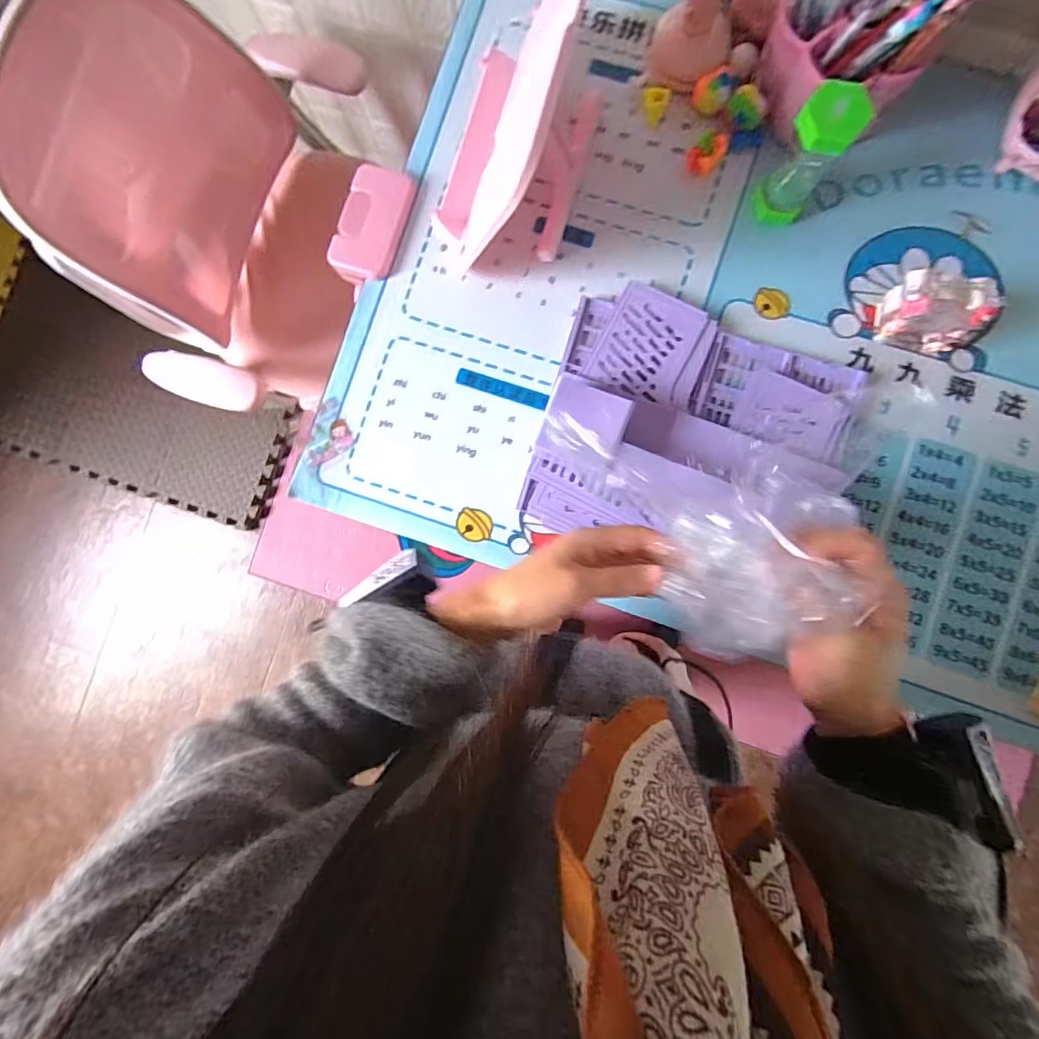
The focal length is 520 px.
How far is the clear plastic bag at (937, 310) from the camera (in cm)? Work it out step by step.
Opposite edges: (874, 310), (1001, 310)
Physical size ≈ 12.4 cm
Size in the image = 1001 − 874 = 127 px
Depth = focal length × physical size ÷ size in the image = 520 × 12.4 ÷ 127 = 50.8 cm
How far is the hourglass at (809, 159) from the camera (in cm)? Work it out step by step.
Opposite edges: (861, 84), (757, 219)
Physical size ≈ 16.1 cm
Size in the image = √((861 − 757)² + (219 − 84)²) = 170 px
Depth = focal length × physical size ÷ size in the image = 520 × 16.1 ÷ 170 = 49.2 cm
